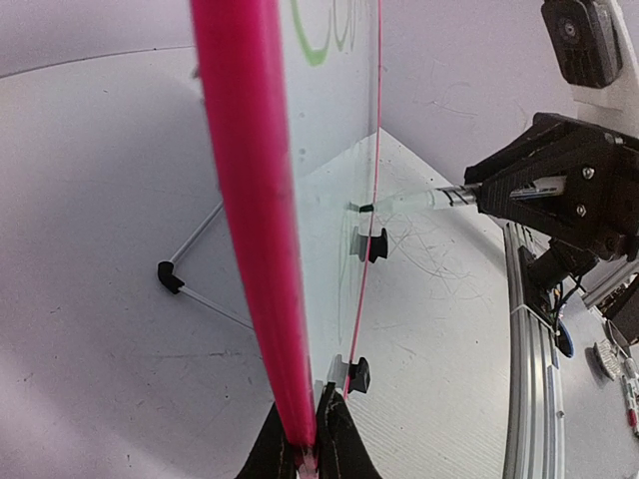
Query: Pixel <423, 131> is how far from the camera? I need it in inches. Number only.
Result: 27.1
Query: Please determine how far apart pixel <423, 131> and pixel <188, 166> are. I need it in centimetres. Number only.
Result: 54.1
